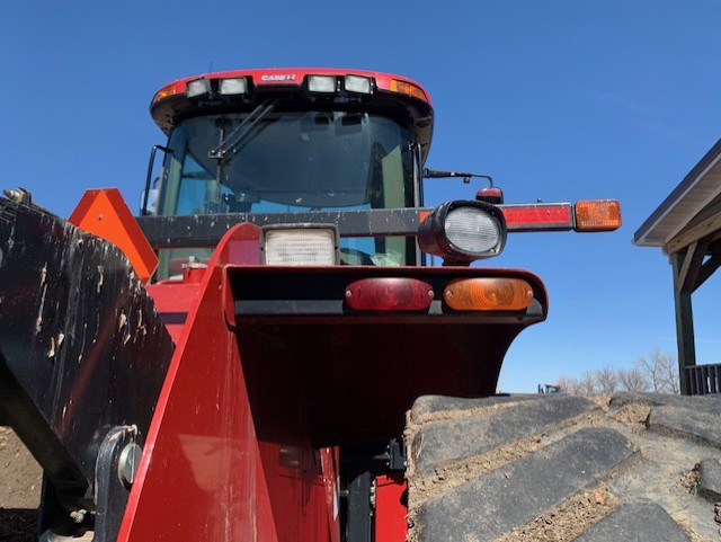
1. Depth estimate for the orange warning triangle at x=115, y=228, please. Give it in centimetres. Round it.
around 375 centimetres
